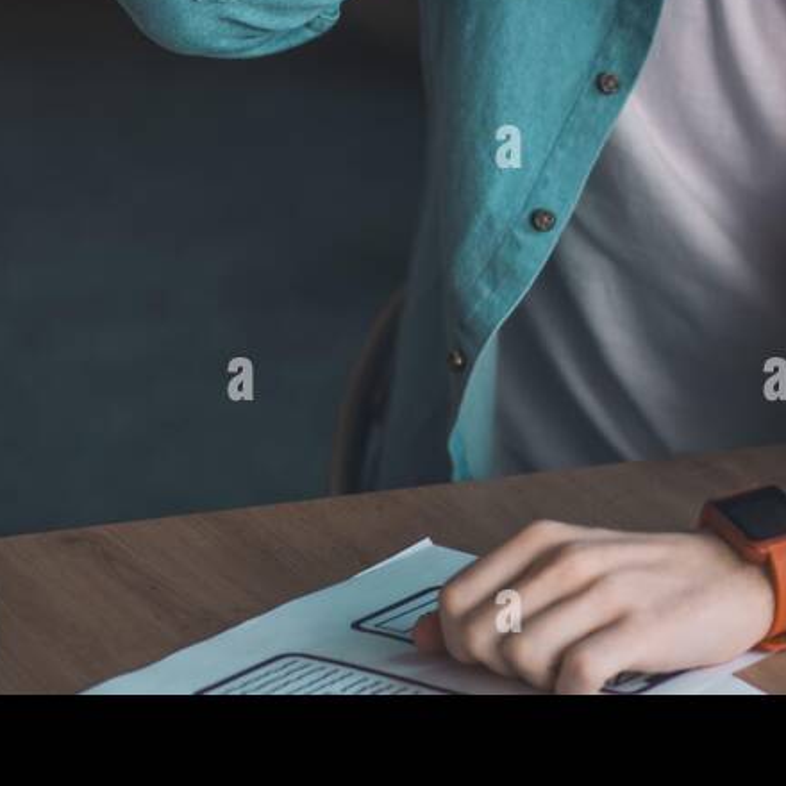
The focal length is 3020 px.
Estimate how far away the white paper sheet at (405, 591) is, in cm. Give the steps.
Opposite edges: (90, 688), (749, 688)
Physical size ≈ 30.5 cm
Size in pixels = 749 - 90 = 659 px
Depth = focal length * physical size / size in pixels = 3020 * 30.5 / 659 = 139.8 cm
